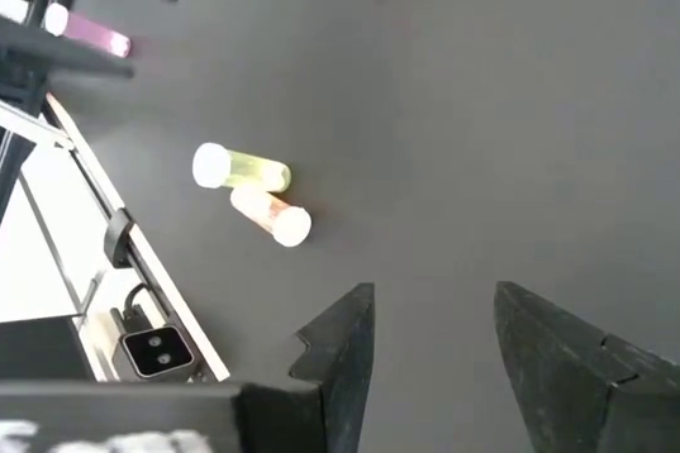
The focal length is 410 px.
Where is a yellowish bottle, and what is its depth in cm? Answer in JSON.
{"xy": [224, 168], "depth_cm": 24.4}
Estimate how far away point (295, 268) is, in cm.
29.1
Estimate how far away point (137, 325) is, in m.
0.34
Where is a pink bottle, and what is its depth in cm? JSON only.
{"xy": [65, 23], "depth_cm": 37.1}
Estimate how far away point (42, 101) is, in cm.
51.4
